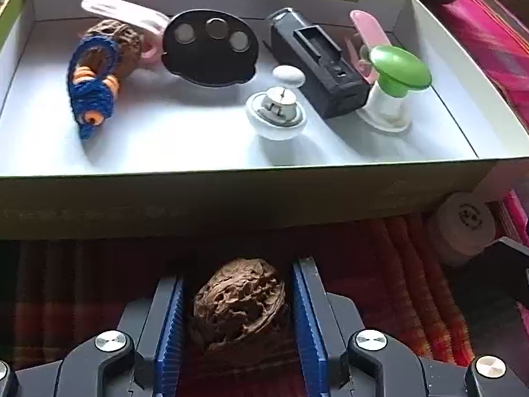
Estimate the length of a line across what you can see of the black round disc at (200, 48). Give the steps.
Physical size ≈ 4.6 cm
Edges: (162, 47), (258, 50)
Size in pixels = √((258 − 162)² + (50 − 47)²) = 96 px
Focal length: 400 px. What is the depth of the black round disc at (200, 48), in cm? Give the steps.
Depth = focal length × physical size ÷ size in pixels = 400 × 4.6 ÷ 96 = 19.2 cm
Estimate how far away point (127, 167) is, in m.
0.151
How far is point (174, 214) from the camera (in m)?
0.123
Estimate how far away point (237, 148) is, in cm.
16.6
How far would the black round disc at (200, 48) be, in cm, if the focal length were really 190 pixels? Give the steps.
Depth = focal length × physical size ÷ size in pixels = 190 × 4.6 ÷ 96 = 9.1 cm
